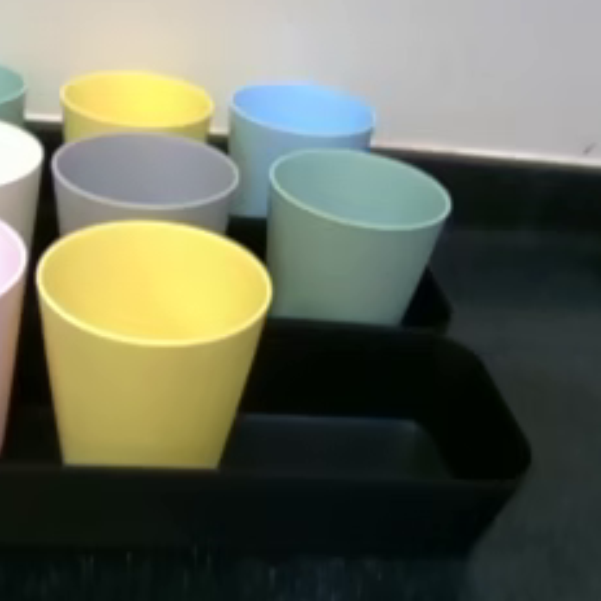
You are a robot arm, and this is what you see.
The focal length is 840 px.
- Treating the picture as a map oriented with north at the top, which is further south: the grey cup located at 130,177 or the yellow plastic cup located at 154,288? Format: JSON
- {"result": "the yellow plastic cup"}
- Moving your eyes upward from the bottom of the picture, which do you hit first: the grey cup located at 130,177 or the yellow plastic cup located at 154,288? Format: JSON
- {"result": "the yellow plastic cup"}
